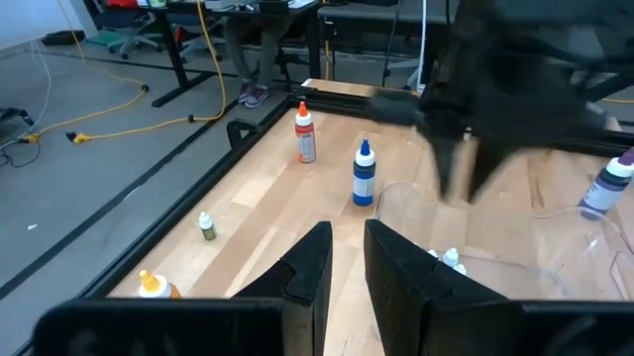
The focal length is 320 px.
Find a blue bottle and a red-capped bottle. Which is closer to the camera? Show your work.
Blue bottle: at (364, 159), depth: about 49.3 cm
Red-capped bottle: at (304, 128), depth: about 59.8 cm
Depths: 49.3 < 59.8
Answer: blue bottle
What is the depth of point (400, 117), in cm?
27.7
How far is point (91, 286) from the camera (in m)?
0.42
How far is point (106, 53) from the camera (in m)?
3.87
